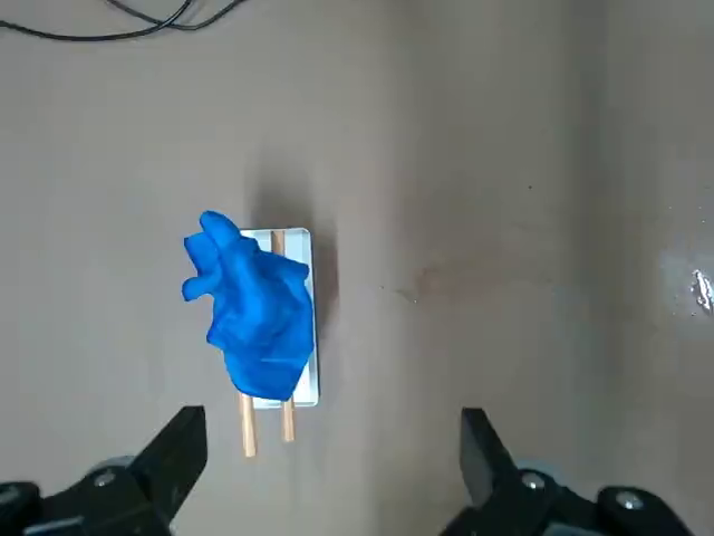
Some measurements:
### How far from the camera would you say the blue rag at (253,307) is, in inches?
Estimated at 15.7 in.

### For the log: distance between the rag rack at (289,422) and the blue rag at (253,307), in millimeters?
roughly 218 mm

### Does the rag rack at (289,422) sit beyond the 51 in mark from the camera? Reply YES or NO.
NO

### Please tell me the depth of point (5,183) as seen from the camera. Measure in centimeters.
Somewhere near 55.3 cm.

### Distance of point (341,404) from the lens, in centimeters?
Roughly 59.1 cm from the viewpoint.

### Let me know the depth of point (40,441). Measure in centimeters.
It's roughly 58.4 cm from the lens.

